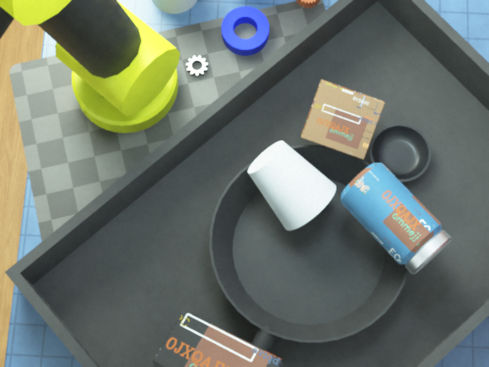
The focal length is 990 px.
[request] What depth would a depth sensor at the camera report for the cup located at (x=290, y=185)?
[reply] Roughly 3.8 feet
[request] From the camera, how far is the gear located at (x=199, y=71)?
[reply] Roughly 4.2 feet
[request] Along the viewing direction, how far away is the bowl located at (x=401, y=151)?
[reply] Roughly 4.1 feet
